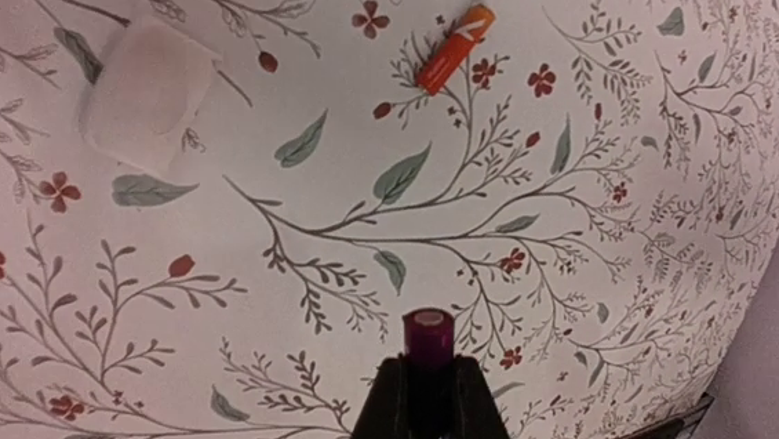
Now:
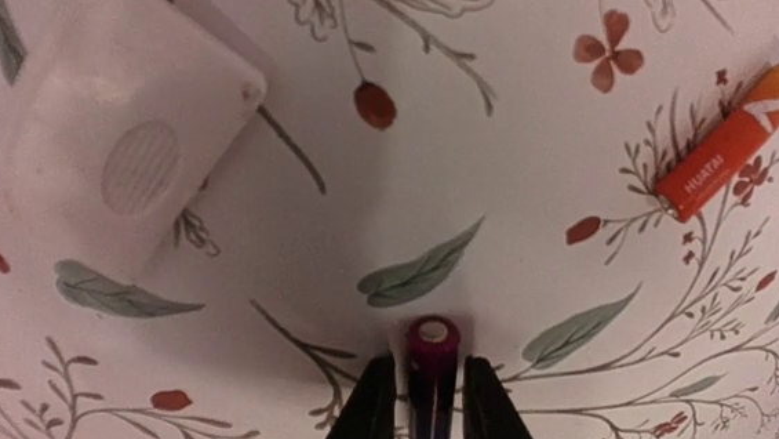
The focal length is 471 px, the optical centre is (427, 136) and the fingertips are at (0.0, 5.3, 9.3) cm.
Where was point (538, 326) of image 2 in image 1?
[376, 173]
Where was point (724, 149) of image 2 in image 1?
[446, 54]
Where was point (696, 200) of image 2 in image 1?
[437, 82]
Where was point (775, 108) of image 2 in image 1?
[472, 27]
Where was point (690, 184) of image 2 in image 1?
[429, 74]
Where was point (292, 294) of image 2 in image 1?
[243, 167]
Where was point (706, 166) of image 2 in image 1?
[437, 64]
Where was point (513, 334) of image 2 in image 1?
[364, 179]
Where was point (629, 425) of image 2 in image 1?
[476, 257]
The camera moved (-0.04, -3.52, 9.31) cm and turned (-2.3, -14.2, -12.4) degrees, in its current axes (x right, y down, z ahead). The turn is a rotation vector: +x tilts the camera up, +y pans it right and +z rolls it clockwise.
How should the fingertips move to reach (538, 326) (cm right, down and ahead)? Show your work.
In image 1: (376, 173)
Lens distortion: too large to triangulate
Depth ≈ 9.8 cm
Right of the camera ≈ 2.5 cm
Down from the camera ≈ 4.3 cm
Offset = (right, down, depth) - fingertips = (2.5, 4.3, 9.8) - (0.0, 5.3, 9.3) = (2.5, -1.0, 0.5) cm
Would closing now pinch that exact spot? maybe
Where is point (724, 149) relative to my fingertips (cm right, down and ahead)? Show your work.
In image 1: (446, 54)
Lens distortion: too large to triangulate
Depth ≈ 8.2 cm
Right of the camera ≈ 6.0 cm
Down from the camera ≈ 0.3 cm
Offset = (right, down, depth) - fingertips = (6.0, 0.3, 8.2) - (0.0, 5.3, 9.3) = (6.0, -5.0, -1.1) cm
Would closing now pinch that exact spot? no
